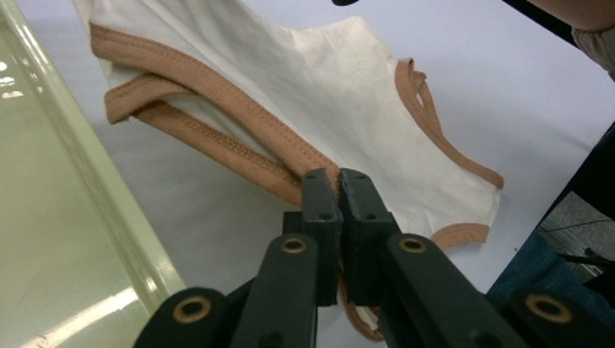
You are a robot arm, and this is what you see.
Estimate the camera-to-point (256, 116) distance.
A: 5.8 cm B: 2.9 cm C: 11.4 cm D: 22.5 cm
C: 11.4 cm

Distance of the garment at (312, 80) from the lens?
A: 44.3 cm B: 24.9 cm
B: 24.9 cm

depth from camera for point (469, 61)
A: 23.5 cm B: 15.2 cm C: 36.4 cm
C: 36.4 cm

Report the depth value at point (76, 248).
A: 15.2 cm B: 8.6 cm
A: 15.2 cm

